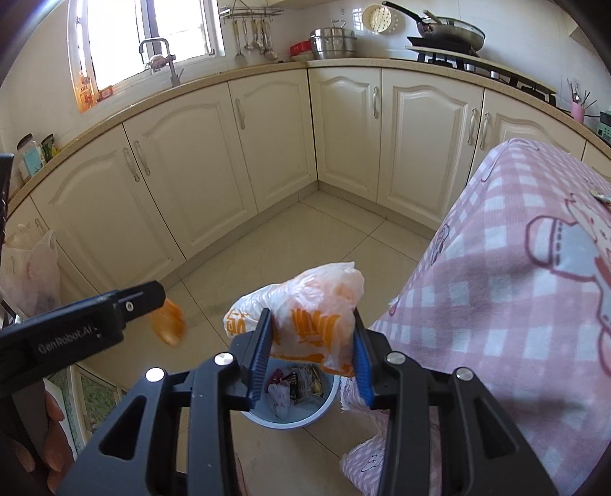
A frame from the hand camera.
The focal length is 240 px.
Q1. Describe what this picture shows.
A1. A black gripper holds a crumpled plastic bag above an open bin in a kitchen, with cupboards, a stove and a sink in the background.

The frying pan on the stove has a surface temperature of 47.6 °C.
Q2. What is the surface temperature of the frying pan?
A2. 47.6 °C

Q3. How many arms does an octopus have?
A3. An octopus has eight arms.

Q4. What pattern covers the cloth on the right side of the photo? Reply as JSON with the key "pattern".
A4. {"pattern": "checked"}

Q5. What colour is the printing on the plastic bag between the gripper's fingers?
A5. Orange

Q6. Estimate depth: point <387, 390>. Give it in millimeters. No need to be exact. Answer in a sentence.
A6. The scene depth at point <387, 390> is 65 mm.

